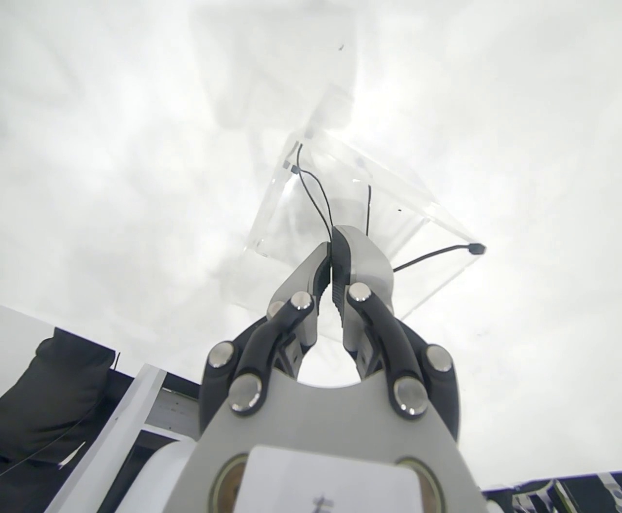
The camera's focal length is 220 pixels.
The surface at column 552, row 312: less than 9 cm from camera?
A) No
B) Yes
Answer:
A
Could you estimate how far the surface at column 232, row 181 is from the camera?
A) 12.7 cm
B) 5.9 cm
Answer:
A
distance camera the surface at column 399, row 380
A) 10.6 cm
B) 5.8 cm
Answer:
B
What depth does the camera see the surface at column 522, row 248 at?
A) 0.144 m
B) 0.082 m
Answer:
A
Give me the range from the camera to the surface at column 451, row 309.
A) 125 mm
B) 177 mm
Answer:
B
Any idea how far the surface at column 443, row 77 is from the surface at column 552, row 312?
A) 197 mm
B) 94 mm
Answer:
A
